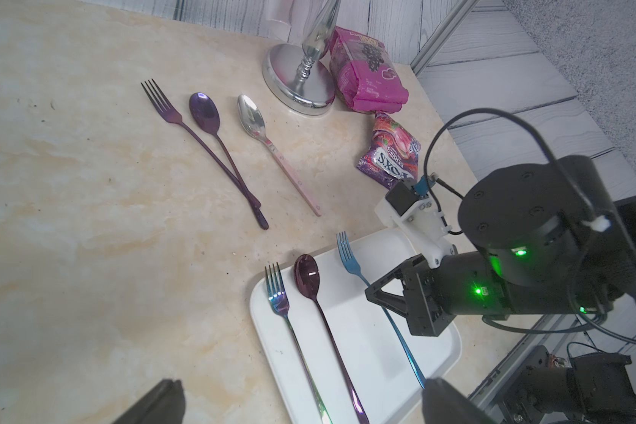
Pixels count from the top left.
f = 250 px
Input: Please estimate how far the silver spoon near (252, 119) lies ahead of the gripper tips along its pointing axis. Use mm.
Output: 350 mm.
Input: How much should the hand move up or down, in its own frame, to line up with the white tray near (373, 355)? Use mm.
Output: Down 194 mm.
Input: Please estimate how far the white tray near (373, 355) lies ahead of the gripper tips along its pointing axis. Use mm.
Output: 169 mm.
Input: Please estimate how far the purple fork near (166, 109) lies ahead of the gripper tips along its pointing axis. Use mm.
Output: 307 mm.
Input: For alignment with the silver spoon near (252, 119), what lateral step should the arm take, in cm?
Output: Left 5.8 cm.
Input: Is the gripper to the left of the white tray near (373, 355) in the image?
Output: Yep.
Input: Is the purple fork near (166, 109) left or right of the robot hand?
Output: Left.
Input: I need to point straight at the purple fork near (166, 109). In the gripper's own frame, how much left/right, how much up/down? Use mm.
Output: Left 165 mm; up 74 mm.
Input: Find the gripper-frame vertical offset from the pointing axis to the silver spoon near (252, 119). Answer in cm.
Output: Up 6.0 cm.
